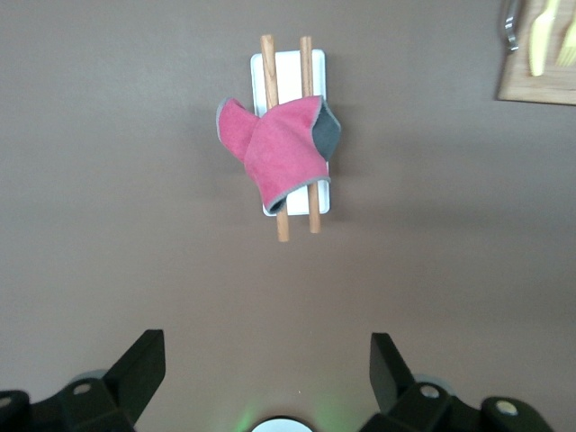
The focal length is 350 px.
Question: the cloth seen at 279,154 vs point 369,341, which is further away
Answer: Point 369,341.

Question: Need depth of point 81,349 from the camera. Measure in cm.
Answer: Approximately 66.2 cm.

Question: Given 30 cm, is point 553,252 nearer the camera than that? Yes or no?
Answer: No.

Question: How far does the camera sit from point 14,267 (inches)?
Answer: Approximately 24.2 in.

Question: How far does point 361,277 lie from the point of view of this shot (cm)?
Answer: Approximately 60.1 cm.

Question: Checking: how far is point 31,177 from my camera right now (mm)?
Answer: Approximately 567 mm.

